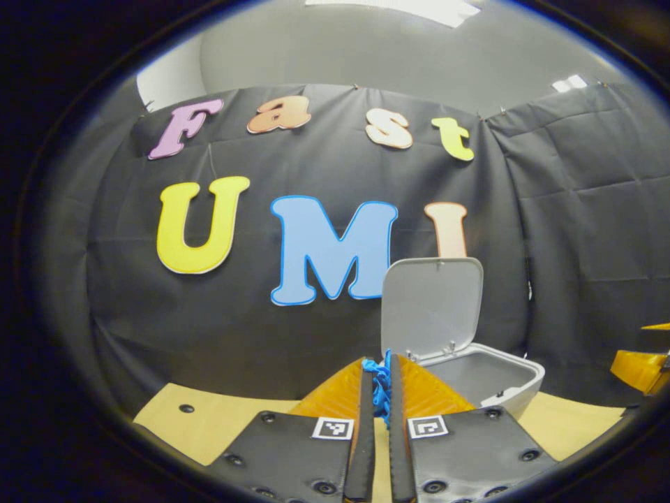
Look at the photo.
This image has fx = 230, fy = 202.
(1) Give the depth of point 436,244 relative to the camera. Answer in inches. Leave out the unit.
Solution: 28
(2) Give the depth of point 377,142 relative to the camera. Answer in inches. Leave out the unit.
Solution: 27
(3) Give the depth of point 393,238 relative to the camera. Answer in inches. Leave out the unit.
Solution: 26
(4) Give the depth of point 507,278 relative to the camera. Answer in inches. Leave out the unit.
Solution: 27
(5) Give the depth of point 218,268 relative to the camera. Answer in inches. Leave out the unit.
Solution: 22
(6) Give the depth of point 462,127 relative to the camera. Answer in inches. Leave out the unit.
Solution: 31
